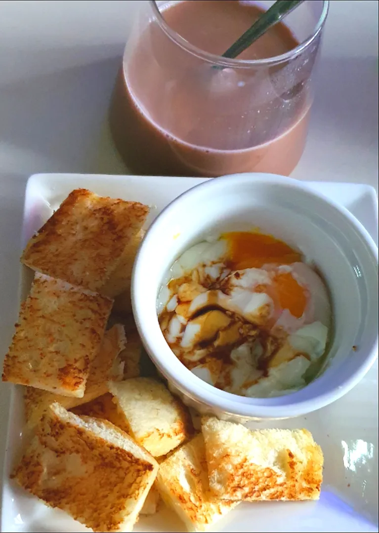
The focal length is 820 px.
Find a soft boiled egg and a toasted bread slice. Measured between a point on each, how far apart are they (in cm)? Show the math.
Soft boiled egg: pixel (245, 313), depth ≈ 31.5 cm
Toasted bread slice: pixel (85, 239), depth ≈ 32.3 cm
Gap in the image plane ≈ 6.9 cm
Depth gap = 32.3 - 31.5 = 0.8 cm
Total distance = sqrt(gap in the image plane^2 + depth gap^2) = sqrt(6.9^2 + 0.8^2) = 6.9 cm
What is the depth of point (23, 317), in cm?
31.1
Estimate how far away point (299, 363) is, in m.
0.31
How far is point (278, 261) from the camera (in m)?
0.33
